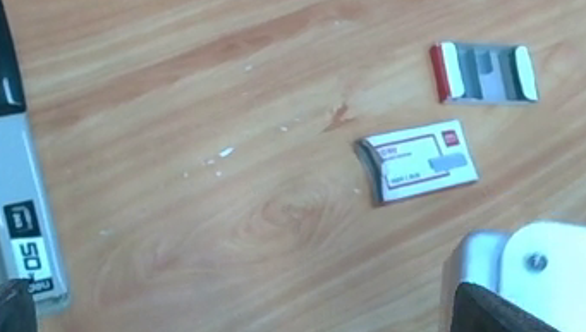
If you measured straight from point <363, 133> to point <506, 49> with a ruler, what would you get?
Approximately 13.0 centimetres.
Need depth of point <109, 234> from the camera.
Approximately 36.2 centimetres.
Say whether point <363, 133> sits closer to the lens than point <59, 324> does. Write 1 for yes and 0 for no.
0
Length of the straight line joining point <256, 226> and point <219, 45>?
Approximately 10.6 centimetres.
